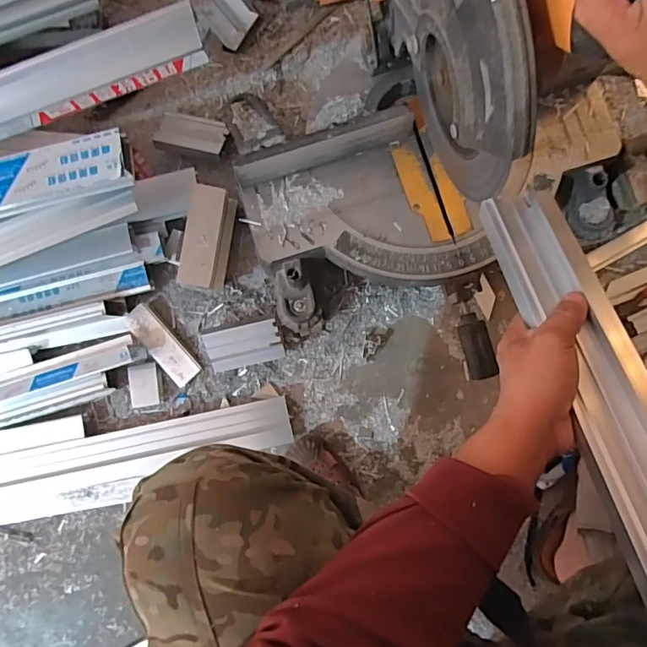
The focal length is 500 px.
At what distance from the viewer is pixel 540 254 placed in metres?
0.435

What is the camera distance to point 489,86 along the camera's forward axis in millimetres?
379

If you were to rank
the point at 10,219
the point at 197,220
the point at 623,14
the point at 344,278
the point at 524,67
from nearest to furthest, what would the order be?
1. the point at 623,14
2. the point at 524,67
3. the point at 10,219
4. the point at 197,220
5. the point at 344,278

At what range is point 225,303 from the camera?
763mm

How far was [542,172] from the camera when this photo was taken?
633 mm

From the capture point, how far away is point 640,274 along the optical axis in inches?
28.93

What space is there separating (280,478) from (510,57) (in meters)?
0.335

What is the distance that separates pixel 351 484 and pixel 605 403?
1.355 feet

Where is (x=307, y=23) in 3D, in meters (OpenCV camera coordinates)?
(-0.025, -0.487, 0.810)

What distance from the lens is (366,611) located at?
0.983 feet

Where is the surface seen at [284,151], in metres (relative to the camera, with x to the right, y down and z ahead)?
(-0.046, -0.201, 0.584)

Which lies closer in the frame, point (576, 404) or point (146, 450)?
point (576, 404)

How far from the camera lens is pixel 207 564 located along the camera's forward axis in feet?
1.039

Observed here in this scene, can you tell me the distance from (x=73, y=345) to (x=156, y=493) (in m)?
0.525

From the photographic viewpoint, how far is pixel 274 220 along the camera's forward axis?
0.642 meters

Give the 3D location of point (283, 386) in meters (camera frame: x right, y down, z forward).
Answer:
(-0.061, 0.096, 0.759)

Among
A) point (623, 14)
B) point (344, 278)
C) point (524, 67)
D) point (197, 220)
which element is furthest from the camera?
point (344, 278)

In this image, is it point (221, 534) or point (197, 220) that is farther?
point (197, 220)

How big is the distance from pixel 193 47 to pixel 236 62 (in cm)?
28.0

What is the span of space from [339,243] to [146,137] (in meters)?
0.409

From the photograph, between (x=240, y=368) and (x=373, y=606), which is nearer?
(x=373, y=606)

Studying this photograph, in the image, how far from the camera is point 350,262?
25.10 inches

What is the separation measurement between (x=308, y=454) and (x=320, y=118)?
455mm
